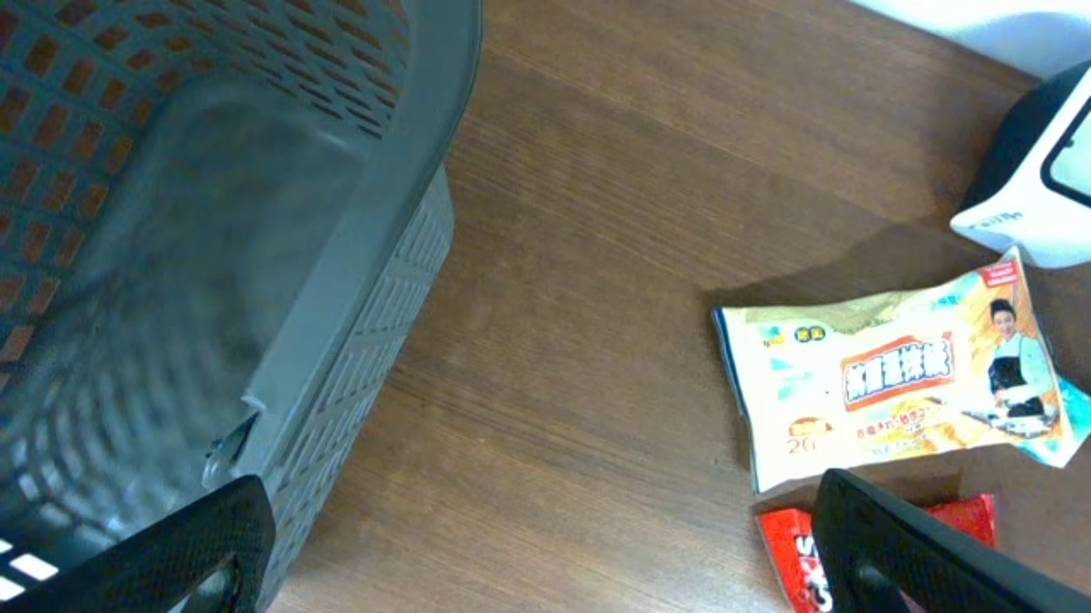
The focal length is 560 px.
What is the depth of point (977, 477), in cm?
41.7
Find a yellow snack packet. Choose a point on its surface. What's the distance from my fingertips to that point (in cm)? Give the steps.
Where the fingertips would meet: at (542, 503), depth ≈ 9.5 cm
Yellow snack packet: at (895, 375), depth ≈ 38.5 cm
Forward = object depth - fingertip depth = 38.5 - 9.5 = 29.0 cm
Right of the fingertips ≈ 24.5 cm
Down from the fingertips ≈ 1.4 cm
Distance = √(forward² + right² + down²) = √(29.0² + 24.5² + 1.4²) = 38.0 cm
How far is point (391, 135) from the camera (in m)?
0.142
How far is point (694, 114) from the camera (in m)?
0.429
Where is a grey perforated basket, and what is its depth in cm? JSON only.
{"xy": [229, 126], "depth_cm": 40.3}
